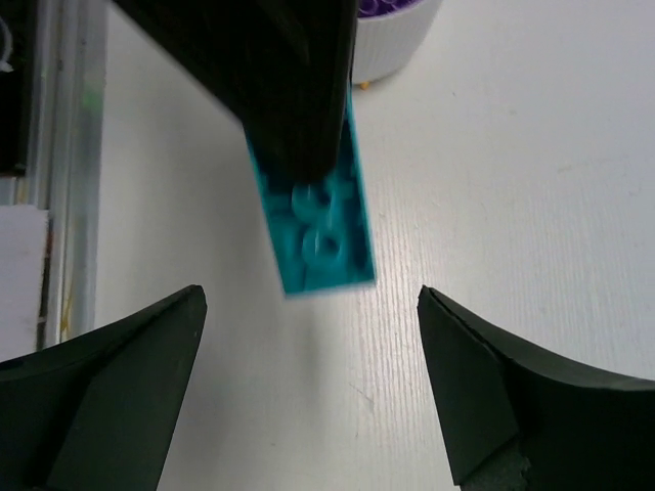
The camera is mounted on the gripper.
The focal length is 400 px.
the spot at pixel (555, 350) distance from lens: 31.2cm
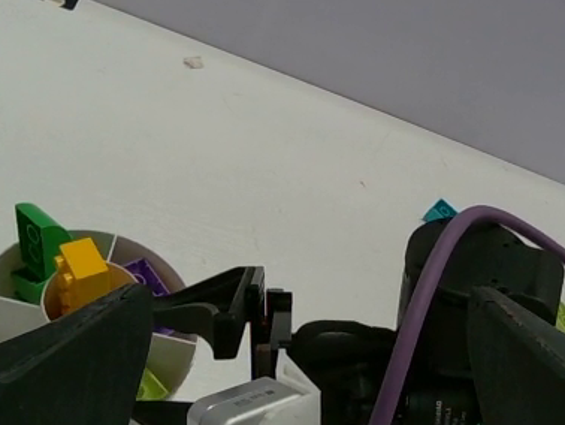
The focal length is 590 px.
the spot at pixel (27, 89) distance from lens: 63.5cm
